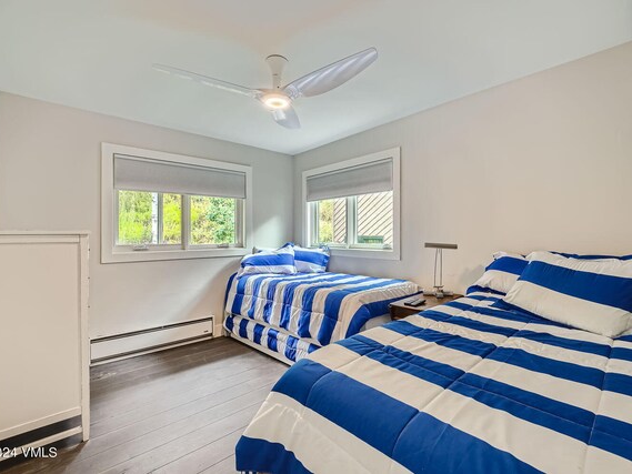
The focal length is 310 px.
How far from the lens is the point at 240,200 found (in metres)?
3.97

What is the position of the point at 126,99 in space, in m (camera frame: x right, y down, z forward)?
(-1.59, -1.16, 2.72)

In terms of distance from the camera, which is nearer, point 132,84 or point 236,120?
point 132,84

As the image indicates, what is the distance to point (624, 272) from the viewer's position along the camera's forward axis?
1421 mm

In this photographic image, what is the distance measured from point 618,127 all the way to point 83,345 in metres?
3.41

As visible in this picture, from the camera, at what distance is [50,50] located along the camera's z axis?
2.03m

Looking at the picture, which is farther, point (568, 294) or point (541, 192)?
point (541, 192)

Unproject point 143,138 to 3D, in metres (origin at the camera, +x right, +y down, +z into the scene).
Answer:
(-1.72, -0.99, 3.24)

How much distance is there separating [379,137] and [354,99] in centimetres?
75

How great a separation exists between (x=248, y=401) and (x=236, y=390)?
0.67ft

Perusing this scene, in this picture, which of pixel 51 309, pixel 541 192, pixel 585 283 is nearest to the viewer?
pixel 585 283

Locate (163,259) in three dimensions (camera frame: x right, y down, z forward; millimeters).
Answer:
(-1570, 230, 3337)

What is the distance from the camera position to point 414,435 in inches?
29.5

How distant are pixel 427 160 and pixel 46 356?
3036 millimetres

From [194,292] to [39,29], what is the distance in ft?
8.13

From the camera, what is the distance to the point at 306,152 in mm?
4249

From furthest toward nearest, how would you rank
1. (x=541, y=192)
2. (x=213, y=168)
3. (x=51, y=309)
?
(x=213, y=168), (x=541, y=192), (x=51, y=309)

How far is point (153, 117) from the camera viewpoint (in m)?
3.10

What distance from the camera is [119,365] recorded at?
2900mm

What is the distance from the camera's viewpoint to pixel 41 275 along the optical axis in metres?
1.76

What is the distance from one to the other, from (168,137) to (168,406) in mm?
2574

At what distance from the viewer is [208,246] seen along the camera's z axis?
12.3 feet

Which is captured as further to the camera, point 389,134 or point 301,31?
point 389,134
